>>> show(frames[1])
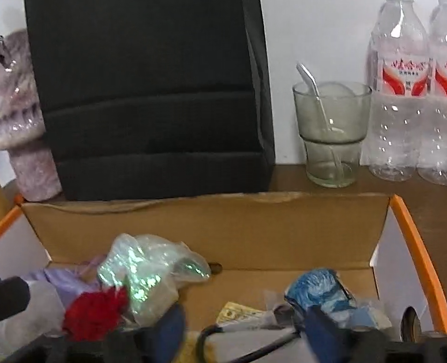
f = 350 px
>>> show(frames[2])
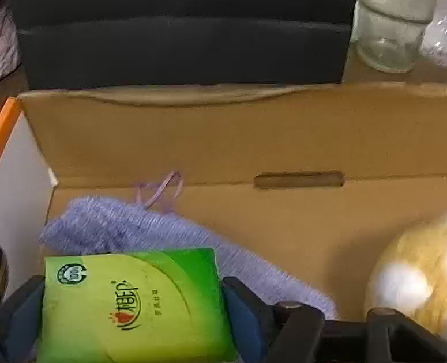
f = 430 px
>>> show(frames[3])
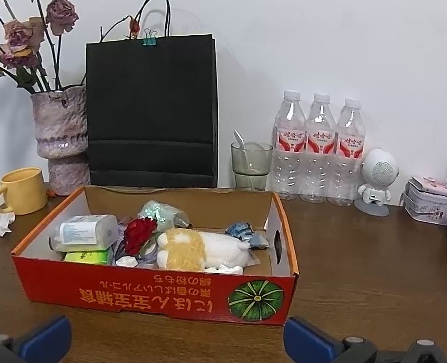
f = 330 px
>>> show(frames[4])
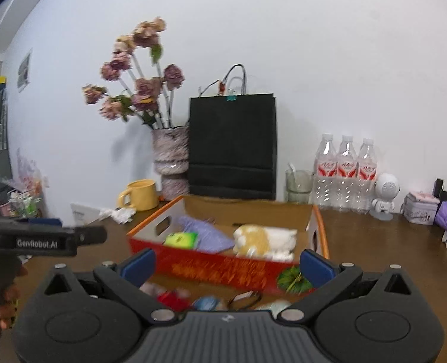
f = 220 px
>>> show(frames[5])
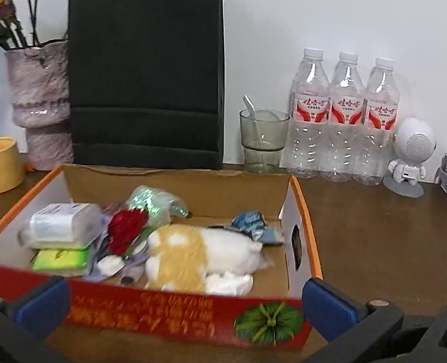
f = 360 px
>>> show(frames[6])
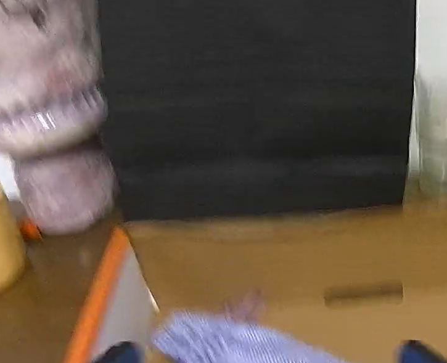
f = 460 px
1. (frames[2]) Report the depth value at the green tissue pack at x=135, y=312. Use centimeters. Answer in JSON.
{"answer_cm": 13.4}
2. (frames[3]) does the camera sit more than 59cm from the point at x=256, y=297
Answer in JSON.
{"answer": false}
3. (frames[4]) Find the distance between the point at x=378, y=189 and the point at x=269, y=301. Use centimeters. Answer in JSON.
{"answer_cm": 48.2}
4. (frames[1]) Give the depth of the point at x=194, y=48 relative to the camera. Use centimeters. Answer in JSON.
{"answer_cm": 30.1}
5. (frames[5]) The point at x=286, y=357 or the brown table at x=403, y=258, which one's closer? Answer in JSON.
{"answer": "point at x=286, y=357"}
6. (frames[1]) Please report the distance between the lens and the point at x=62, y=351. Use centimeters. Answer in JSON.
{"answer_cm": 7.3}
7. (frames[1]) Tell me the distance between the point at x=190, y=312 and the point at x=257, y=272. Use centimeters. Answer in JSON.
{"answer_cm": 6.5}
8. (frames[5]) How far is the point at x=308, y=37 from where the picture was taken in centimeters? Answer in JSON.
{"answer_cm": 57.7}
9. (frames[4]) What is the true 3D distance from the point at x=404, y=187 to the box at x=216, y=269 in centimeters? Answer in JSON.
{"answer_cm": 65.0}
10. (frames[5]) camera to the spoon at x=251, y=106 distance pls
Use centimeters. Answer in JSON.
{"answer_cm": 64.4}
